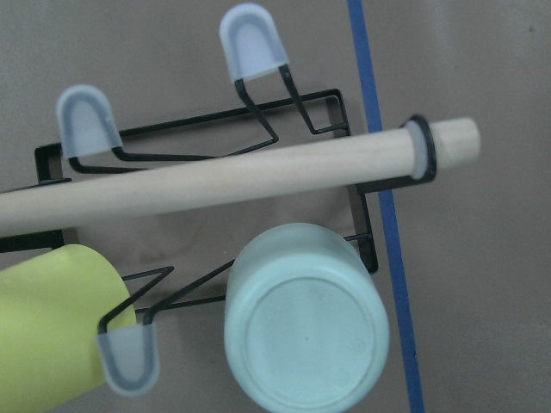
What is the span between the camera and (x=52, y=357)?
16.8 centimetres

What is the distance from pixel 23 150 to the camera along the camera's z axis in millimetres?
309

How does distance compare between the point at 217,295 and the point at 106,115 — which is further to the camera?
the point at 217,295

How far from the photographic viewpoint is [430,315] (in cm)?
28.7

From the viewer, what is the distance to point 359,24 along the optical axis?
0.29m

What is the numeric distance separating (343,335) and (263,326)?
27 millimetres

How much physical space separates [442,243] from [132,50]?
0.888 feet

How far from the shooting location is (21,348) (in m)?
0.16

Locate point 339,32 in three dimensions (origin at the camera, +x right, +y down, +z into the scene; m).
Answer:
(0.047, -0.128, 0.291)

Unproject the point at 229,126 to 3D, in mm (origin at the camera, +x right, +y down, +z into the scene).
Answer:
(-34, -61, 297)

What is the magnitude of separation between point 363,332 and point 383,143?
65mm

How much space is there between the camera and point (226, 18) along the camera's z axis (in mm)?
137

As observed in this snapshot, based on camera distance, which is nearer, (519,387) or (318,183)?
(318,183)

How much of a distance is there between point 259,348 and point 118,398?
225 mm

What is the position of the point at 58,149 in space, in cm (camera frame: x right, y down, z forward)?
(-16.5, -4.5, 30.5)

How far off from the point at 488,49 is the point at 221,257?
24.3 centimetres

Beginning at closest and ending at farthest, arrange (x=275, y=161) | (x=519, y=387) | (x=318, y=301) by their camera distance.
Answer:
(x=275, y=161)
(x=318, y=301)
(x=519, y=387)

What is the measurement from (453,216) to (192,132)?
0.655 feet

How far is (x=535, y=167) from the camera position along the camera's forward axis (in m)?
0.28

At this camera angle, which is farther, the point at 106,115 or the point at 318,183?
the point at 106,115

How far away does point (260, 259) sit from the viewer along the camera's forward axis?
0.507ft

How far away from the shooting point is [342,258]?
0.477 feet

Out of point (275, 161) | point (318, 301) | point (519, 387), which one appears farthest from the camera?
point (519, 387)
